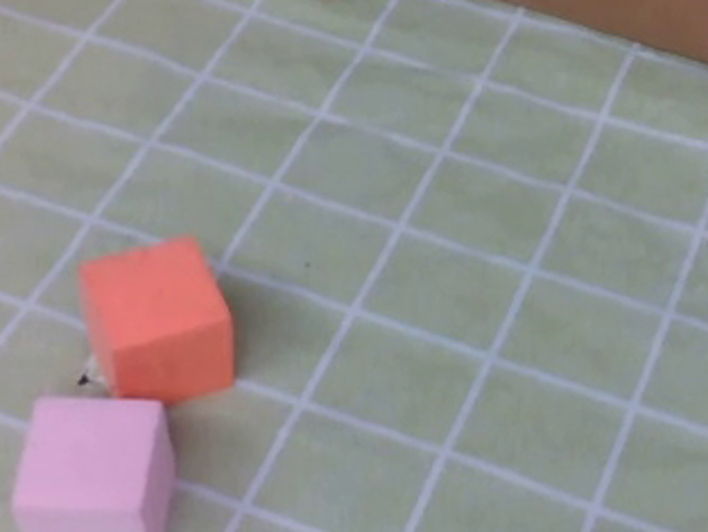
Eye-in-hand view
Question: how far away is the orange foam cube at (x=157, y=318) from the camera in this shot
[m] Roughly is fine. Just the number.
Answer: 0.41

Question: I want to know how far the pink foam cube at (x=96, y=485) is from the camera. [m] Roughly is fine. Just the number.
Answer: 0.38

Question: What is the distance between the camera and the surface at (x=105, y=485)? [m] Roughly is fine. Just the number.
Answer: 0.38

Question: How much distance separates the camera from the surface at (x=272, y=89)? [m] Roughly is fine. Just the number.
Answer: 0.52

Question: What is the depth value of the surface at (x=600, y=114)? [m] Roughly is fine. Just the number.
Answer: 0.52

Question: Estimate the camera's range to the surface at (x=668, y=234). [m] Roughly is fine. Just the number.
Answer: 0.48

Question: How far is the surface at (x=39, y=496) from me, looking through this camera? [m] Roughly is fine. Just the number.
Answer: 0.37

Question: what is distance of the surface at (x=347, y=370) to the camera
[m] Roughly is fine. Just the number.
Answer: 0.44

